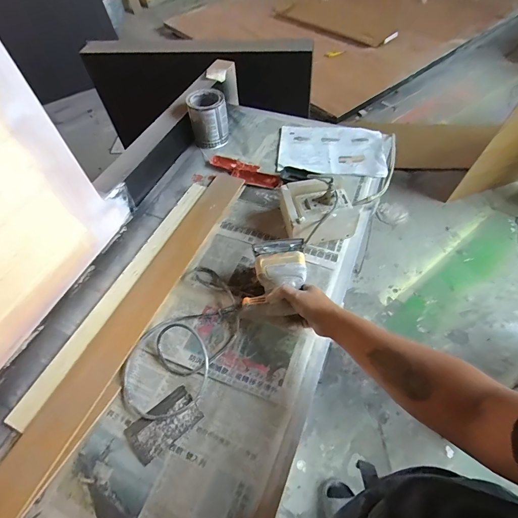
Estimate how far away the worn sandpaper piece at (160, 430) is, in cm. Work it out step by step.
Edge pixels: (130, 447), (192, 398)
True size ~ 13.5 cm
Size in the image = sqrt((192 - 130)**2 + (447 - 398)**2) = 79 px
Focal length ~ 330 px
Distance = focal length * true size / size in the image = 330 * 13.5 / 79 = 56.4 cm
